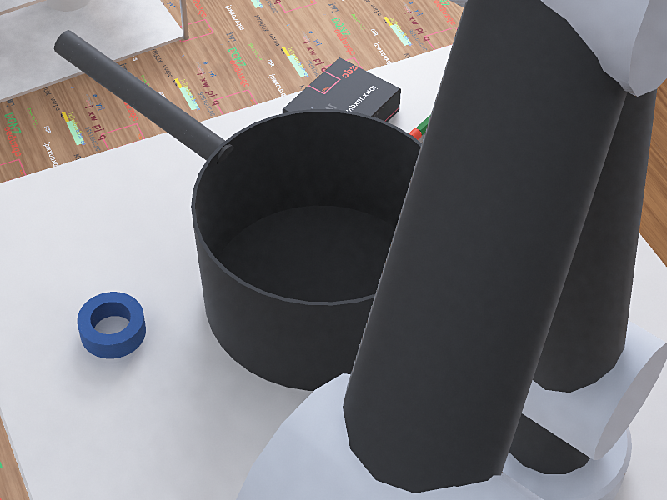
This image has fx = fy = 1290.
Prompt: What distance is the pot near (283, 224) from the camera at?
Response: 1.115 metres.

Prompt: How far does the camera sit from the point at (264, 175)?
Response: 1.082 metres.

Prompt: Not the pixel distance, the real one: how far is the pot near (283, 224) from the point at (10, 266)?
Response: 0.232 metres.

